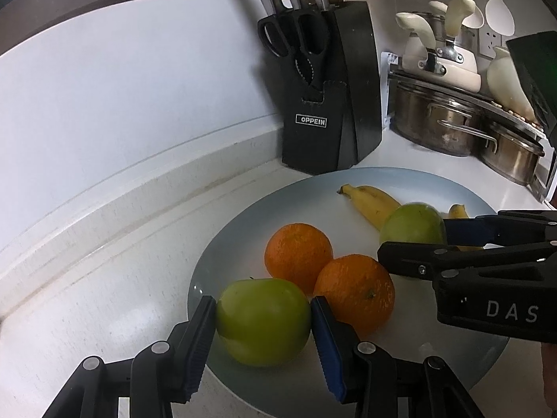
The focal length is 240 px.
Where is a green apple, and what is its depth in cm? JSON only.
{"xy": [262, 316], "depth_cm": 9.7}
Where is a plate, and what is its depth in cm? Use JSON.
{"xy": [291, 392], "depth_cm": 10.6}
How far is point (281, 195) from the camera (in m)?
0.221
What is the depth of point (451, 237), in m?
0.134
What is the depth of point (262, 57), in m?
0.252
